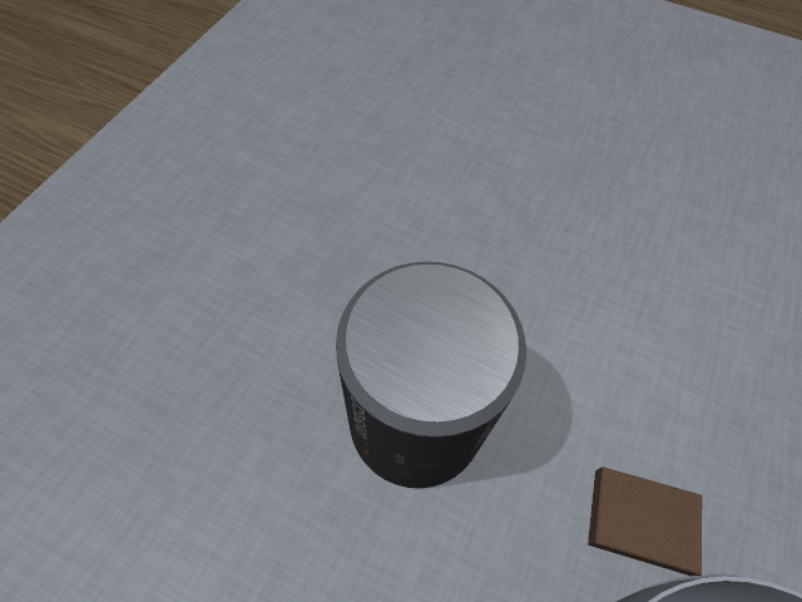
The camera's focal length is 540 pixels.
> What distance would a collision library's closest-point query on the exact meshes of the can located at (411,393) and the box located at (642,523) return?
Around 6.3 cm.
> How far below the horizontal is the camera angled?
Around 61 degrees.
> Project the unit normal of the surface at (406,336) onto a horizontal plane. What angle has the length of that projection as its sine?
Around 0 degrees.
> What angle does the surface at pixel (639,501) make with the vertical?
Around 90 degrees.
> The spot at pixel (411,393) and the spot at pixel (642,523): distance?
Around 15.7 cm.
